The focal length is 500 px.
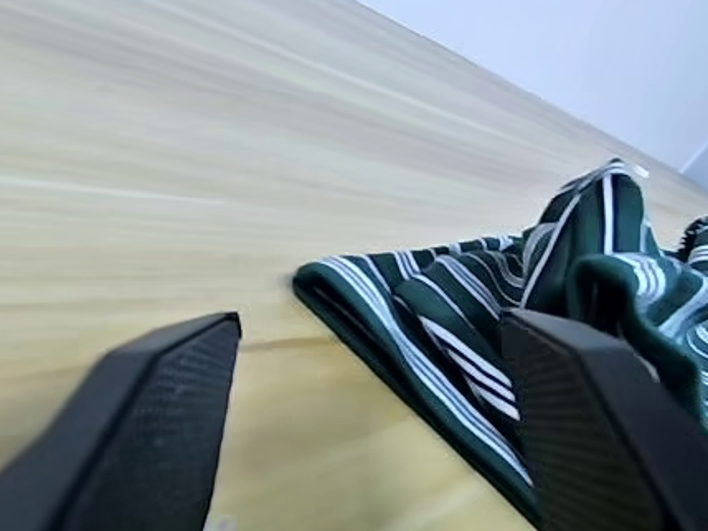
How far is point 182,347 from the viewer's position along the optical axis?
0.075 m

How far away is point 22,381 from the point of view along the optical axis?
0.100m

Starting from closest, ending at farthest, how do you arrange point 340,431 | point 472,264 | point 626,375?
point 626,375 → point 340,431 → point 472,264

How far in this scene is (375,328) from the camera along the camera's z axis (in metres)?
0.160

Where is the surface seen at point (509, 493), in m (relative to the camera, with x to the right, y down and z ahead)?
(0.044, 0.065, 0.140)

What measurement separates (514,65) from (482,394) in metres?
0.733

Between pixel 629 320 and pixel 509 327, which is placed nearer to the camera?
pixel 509 327

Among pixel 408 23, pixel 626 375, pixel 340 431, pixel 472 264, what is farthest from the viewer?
pixel 408 23

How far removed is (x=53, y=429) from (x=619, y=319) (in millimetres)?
144

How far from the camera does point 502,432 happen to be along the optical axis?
147 millimetres

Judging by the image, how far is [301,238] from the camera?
0.649 feet

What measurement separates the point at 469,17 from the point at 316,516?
28.30 inches

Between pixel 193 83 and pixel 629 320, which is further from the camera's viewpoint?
pixel 193 83

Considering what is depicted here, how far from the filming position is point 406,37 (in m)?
0.648

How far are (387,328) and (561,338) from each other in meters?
0.085

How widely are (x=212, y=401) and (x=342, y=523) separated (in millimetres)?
48

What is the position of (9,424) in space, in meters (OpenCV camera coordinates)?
(-0.067, 0.031, 0.092)

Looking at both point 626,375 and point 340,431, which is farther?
point 340,431

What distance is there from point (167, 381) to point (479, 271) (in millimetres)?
146

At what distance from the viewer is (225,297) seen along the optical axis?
151 mm

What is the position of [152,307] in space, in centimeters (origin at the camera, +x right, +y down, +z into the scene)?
(-5.5, 1.2, 13.4)

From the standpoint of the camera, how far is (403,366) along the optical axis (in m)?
0.156

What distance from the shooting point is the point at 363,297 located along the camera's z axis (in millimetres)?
158
